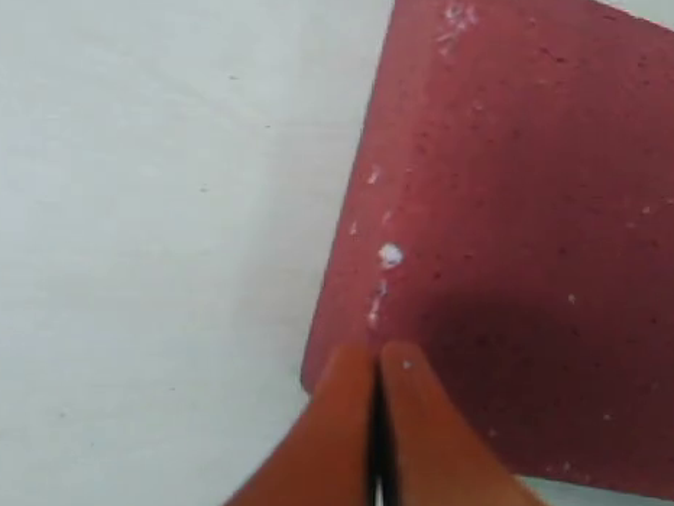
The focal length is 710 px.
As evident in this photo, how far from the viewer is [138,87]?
0.20m

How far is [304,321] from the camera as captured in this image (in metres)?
0.22

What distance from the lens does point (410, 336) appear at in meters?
0.16

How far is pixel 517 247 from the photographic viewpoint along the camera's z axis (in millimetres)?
169

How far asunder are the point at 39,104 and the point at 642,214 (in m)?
0.16

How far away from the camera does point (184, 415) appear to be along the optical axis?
0.21 meters

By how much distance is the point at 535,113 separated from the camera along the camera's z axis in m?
0.17

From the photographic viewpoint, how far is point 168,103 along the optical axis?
0.20 meters

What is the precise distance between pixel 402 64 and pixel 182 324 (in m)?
0.10

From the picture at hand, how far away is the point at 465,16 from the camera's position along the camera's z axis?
0.16m

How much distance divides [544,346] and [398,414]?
9.1 centimetres

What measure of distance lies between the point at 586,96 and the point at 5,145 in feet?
0.49

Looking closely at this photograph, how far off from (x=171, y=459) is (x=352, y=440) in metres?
0.14

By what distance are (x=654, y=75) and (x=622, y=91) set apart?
1.0 centimetres

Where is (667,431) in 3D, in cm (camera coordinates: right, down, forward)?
(8.5, 4.6, 18.5)

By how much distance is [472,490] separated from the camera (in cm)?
7.5

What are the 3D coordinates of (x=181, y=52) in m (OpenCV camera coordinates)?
(-0.043, -0.056, 0.199)

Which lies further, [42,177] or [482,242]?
[42,177]

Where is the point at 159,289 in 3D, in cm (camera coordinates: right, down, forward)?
(-5.0, 1.0, 20.6)

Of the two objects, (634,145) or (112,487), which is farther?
(112,487)

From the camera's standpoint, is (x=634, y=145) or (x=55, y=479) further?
(x=55, y=479)
